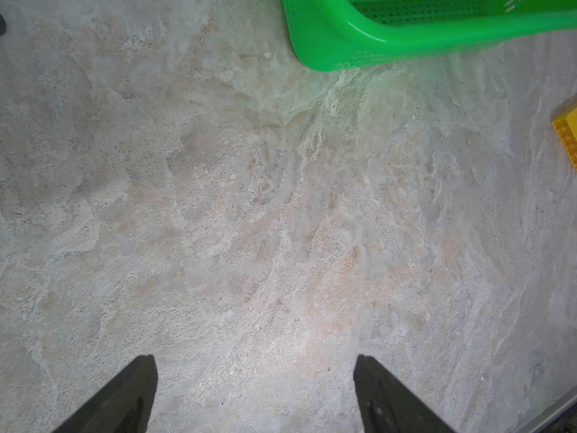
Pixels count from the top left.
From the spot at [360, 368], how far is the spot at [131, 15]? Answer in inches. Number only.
11.1
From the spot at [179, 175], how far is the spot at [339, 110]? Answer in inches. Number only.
7.1
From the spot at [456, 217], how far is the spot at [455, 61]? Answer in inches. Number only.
7.3
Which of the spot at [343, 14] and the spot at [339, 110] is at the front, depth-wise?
spot at [343, 14]
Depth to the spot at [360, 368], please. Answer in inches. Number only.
3.8
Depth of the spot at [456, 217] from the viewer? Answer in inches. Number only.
13.4
